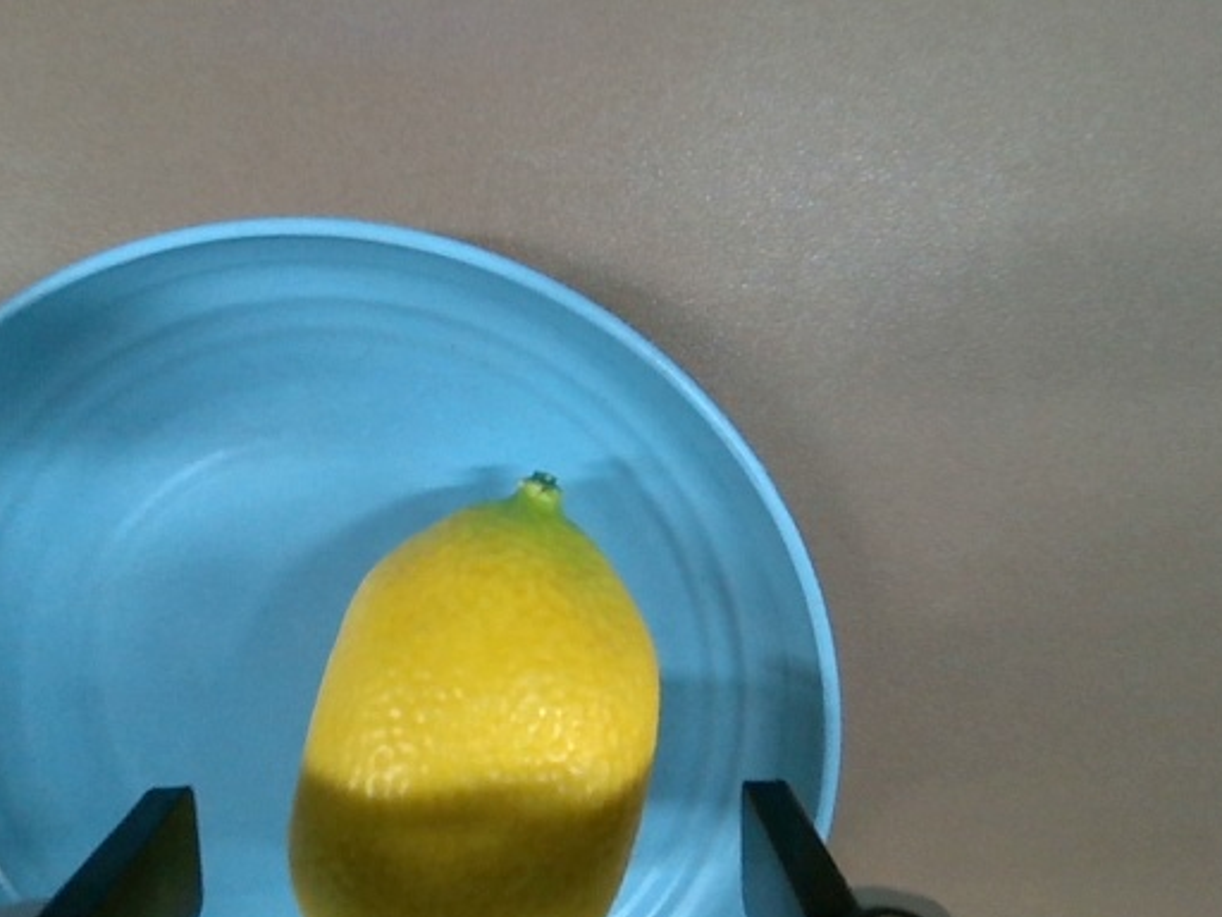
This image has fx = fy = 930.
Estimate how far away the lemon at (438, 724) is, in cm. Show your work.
True size ≈ 5.5 cm
Edge pixels: (320, 692), (645, 781)
Apparent size = √((645 - 320)² + (781 - 692)²) = 337 px
Depth = focal length × true size / apparent size = 930 × 5.5 / 337 = 15.2 cm
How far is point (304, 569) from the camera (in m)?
0.19
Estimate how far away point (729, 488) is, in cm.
17.4
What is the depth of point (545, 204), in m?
0.18
